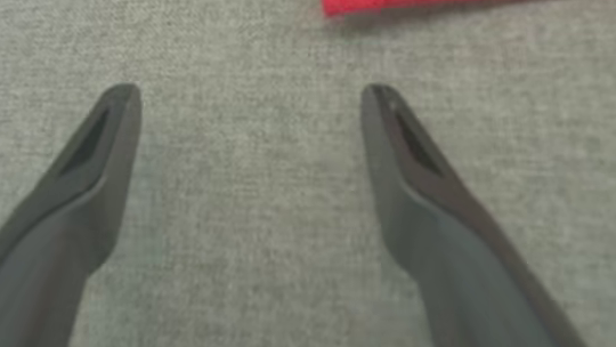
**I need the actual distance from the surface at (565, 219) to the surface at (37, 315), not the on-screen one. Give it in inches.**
3.2 in

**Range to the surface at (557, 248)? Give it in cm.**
9.9 cm

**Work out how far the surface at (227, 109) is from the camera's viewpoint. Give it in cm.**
11.2 cm

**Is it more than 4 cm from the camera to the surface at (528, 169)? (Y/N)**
Y

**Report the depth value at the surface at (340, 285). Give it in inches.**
4.0 in

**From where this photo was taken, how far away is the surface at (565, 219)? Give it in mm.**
100 mm

